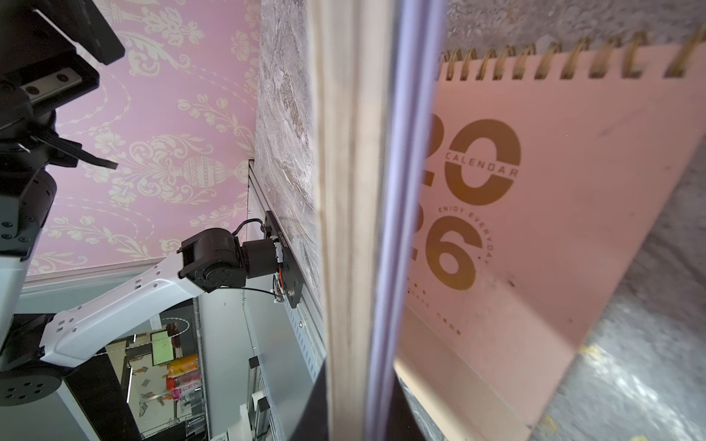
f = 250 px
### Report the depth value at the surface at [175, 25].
0.470 m.

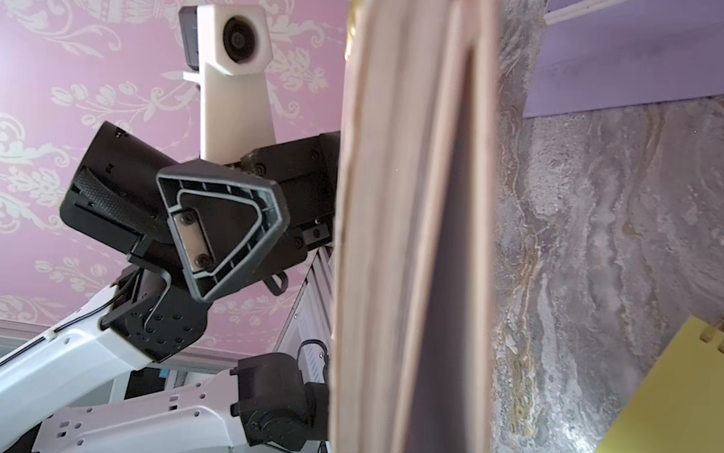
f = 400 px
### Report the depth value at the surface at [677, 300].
0.231 m.

